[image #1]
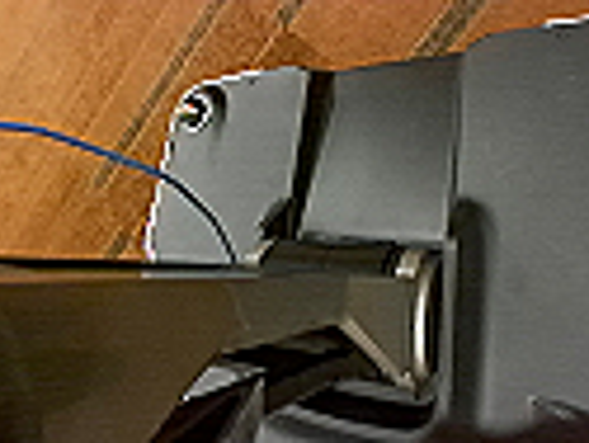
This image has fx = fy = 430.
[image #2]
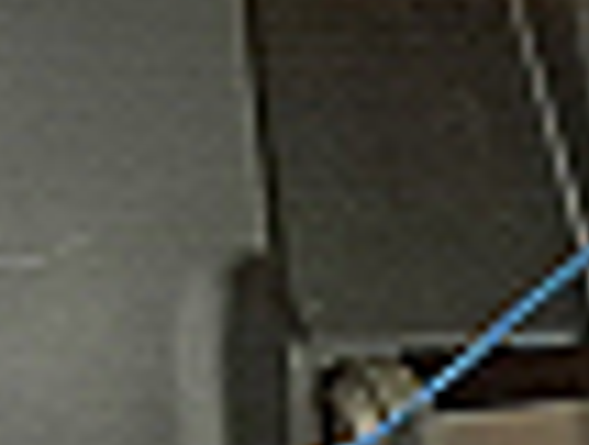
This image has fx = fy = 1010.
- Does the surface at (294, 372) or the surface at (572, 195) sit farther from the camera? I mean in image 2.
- the surface at (572, 195)
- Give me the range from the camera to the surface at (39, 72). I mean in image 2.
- 18.3 inches
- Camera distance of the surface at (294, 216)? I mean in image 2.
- 19.9 inches
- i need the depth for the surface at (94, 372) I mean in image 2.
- 16.7 inches
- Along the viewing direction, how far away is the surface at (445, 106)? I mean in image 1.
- 18.6 inches
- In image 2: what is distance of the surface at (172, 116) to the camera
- 18.5 inches
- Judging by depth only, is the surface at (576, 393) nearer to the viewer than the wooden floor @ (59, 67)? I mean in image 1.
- yes
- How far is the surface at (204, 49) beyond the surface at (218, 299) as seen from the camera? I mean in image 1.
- 32.3 inches
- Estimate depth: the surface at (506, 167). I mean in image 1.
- 15.3 inches
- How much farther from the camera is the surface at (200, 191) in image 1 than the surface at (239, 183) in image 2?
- 4.9 inches
